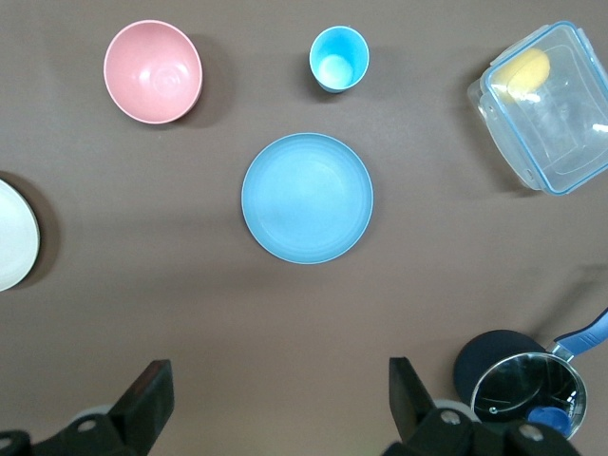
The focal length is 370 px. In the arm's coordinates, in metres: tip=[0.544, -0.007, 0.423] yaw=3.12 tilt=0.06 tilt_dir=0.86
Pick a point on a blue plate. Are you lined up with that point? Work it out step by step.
Blue plate: at (307, 197)
Spot straight below the gripper: (307, 223)
Gap right in the image ≈ 0.001 m
Gap up in the image ≈ 0.043 m
Image right, in the arm's axes = (cos(yaw), sin(yaw)) = (cos(3.12), sin(3.12)) = (-1.000, 0.022)
Image up, in the arm's axes = (-sin(yaw), cos(yaw)) = (-0.022, -1.000)
Move = gap right × image right + gap up × image up = 0.001 × (-1.000, 0.022) + 0.043 × (-0.022, -1.000) = (-0.002, -0.043) m
Target = tip + move = (0.544, -0.007) + (-0.002, -0.043) = (0.542, -0.050) m
Length of the move = √((-0.002)² + (-0.043)²) = 0.043 m
Lined up (within 0.02 m)? 0.043 ≥ 0.02, so no
